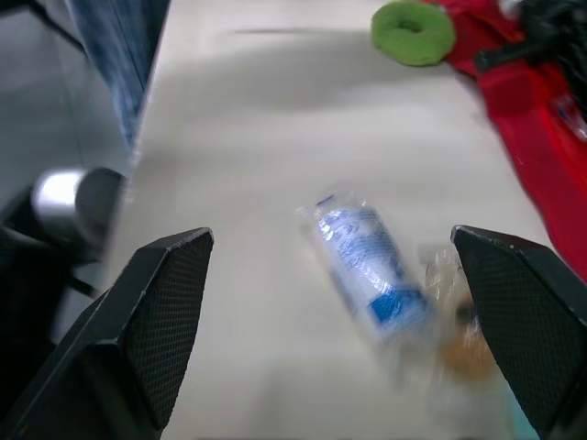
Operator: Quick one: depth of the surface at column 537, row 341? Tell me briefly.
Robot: The surface at column 537, row 341 has a depth from the camera of 0.067 m.
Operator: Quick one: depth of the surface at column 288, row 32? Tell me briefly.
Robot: The surface at column 288, row 32 has a depth from the camera of 0.302 m.
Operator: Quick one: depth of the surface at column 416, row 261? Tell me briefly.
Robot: The surface at column 416, row 261 has a depth from the camera of 0.180 m.
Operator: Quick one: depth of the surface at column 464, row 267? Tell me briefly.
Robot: The surface at column 464, row 267 has a depth from the camera of 0.098 m.
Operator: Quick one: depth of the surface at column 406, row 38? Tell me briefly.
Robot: The surface at column 406, row 38 has a depth from the camera of 0.272 m.
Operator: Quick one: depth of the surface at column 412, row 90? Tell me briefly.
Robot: The surface at column 412, row 90 has a depth from the camera of 0.262 m.
